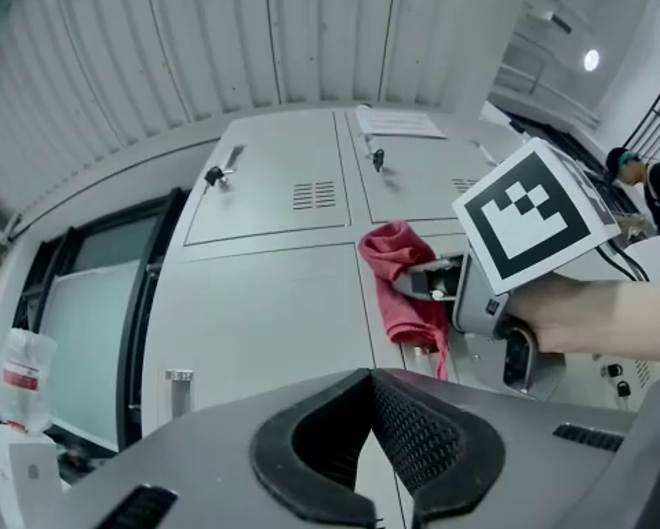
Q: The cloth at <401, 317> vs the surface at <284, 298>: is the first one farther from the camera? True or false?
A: False
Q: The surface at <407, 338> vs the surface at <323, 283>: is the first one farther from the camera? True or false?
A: False
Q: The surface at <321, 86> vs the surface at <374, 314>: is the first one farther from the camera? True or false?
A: True
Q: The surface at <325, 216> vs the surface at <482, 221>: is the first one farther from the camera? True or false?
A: True
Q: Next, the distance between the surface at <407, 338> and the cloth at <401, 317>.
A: 2.4 centimetres
